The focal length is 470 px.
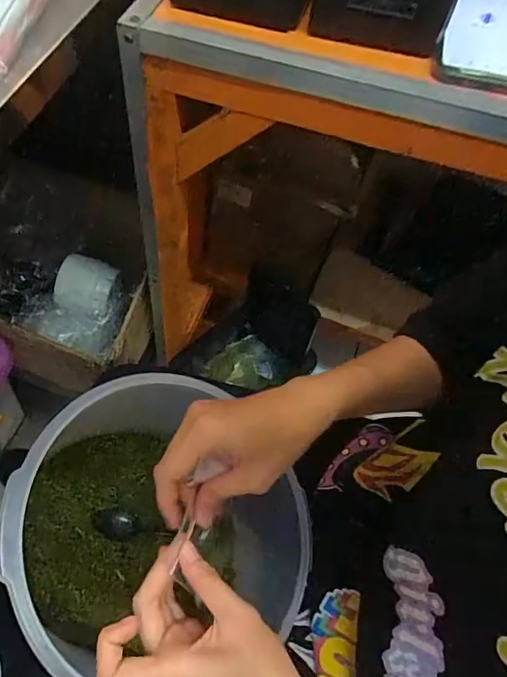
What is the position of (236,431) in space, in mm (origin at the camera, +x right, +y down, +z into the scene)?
(-12, 61, 300)

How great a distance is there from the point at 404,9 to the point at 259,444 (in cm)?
38.8

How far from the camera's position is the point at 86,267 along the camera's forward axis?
3.258 ft

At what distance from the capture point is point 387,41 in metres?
0.46

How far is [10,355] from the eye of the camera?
30.80 inches

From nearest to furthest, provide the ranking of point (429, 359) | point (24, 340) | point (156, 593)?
point (156, 593) < point (429, 359) < point (24, 340)

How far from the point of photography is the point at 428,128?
440 mm

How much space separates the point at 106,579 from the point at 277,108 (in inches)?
19.77

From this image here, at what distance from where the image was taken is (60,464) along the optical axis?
502 mm

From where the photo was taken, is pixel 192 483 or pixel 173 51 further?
pixel 173 51

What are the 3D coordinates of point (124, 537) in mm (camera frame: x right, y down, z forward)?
(-144, 222, 494)

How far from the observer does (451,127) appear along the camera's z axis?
0.43m

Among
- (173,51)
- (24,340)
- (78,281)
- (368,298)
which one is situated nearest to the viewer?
(173,51)

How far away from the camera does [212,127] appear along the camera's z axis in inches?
19.84

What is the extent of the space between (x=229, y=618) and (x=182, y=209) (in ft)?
1.60

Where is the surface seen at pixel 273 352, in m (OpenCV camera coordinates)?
(0.034, 0.034, 0.984)

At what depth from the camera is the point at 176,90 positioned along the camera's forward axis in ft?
1.56

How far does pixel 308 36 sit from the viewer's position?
453mm

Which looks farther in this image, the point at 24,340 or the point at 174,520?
the point at 24,340

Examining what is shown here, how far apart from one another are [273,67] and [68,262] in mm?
704

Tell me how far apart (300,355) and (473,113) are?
577 mm

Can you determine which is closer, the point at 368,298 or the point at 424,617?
the point at 424,617

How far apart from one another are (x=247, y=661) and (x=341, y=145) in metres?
0.44
